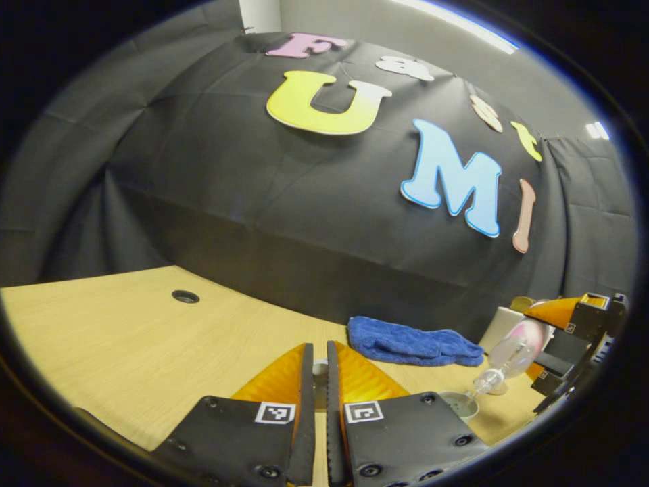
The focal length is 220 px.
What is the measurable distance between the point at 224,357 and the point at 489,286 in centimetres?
73.5

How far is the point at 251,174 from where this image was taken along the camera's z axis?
48.7 cm

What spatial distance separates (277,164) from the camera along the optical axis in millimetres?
495

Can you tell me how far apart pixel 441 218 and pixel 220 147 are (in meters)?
0.63

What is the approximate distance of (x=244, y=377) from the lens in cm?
19.1

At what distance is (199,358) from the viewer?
0.628 ft

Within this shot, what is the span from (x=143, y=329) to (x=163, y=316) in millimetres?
59

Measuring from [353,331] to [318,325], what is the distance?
83 millimetres

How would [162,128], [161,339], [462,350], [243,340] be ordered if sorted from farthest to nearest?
[162,128] > [462,350] > [243,340] > [161,339]

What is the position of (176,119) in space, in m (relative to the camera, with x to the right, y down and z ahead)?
(-0.470, -0.465, 0.465)

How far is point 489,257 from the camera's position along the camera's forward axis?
535mm

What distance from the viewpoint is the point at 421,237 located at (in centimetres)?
52.3

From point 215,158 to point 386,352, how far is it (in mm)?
649

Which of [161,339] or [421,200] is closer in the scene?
[161,339]

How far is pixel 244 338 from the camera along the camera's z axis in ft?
0.95

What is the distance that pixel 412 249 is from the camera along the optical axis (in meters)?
0.52

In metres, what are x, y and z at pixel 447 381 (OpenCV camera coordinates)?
(0.239, 0.294, 0.279)

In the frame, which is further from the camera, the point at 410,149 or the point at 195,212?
the point at 410,149

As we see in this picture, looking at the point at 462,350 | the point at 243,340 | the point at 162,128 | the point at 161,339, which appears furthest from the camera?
the point at 162,128

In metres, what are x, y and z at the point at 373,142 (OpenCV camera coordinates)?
(0.135, -0.312, 0.518)

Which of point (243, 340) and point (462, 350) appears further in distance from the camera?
point (462, 350)

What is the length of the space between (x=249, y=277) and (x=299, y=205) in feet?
0.77

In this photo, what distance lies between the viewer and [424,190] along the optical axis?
20.59 inches
